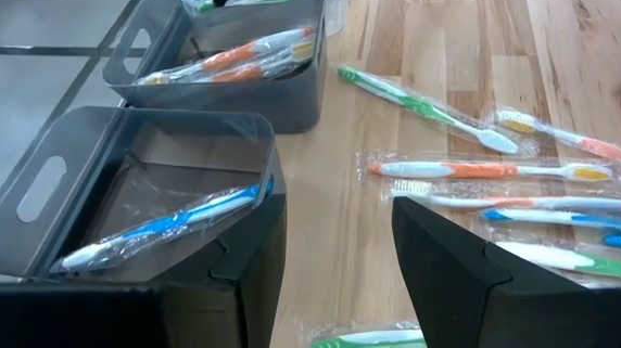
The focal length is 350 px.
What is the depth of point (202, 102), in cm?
32.4
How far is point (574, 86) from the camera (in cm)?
33.2
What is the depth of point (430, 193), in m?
0.30
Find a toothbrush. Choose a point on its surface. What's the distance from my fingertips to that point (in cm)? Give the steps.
Where the fingertips would meet: at (346, 217), depth ≈ 11.0 cm
Toothbrush: at (368, 81), depth ≈ 37.2 cm
Ahead = object depth − fingertip depth = 37.2 − 11.0 = 26.2 cm
Right of the fingertips ≈ 4.7 cm
Down from the fingertips ≈ -9.8 cm
Distance = √(ahead² + right² + down²) = √(26.2² + 4.7² + (-9.8)²) = 28.4 cm
